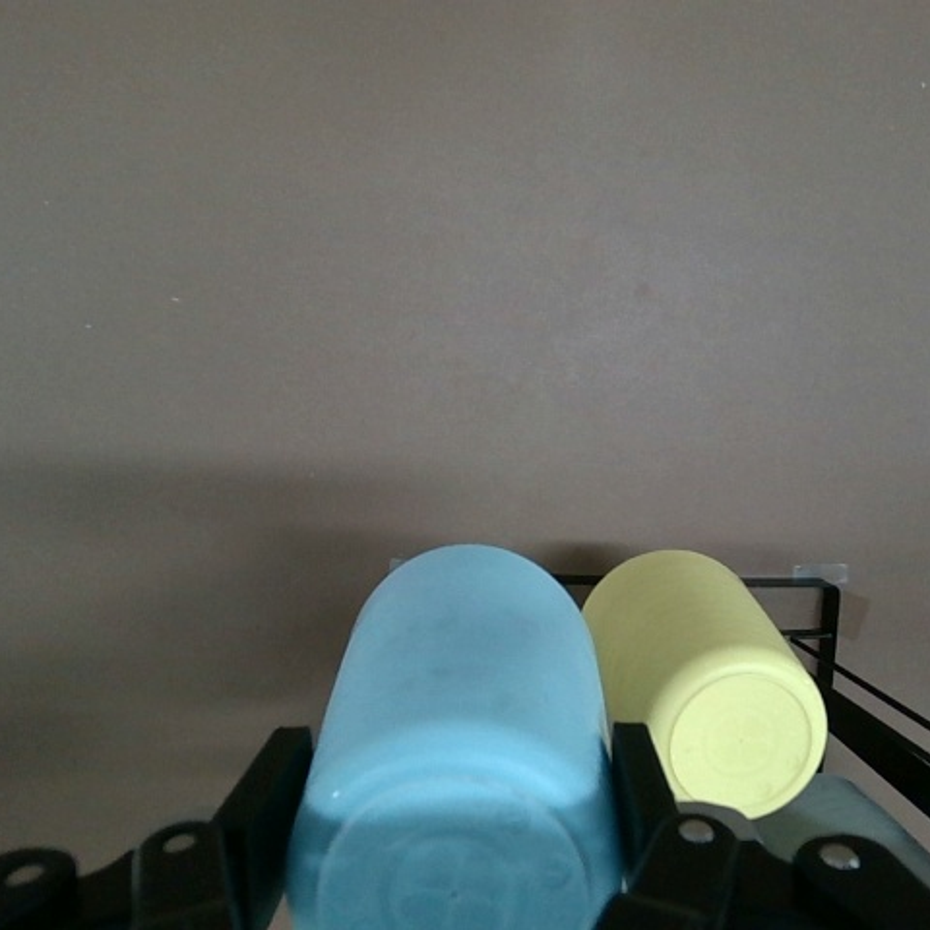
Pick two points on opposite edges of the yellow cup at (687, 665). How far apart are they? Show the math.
True span ≈ 10.0 cm
Endpoints: (614, 568), (789, 800)
Apparent span = √((789 - 614)² + (800 - 568)²) = 291 px
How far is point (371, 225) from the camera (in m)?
0.350
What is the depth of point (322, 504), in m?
0.362
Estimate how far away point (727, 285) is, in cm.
37.5
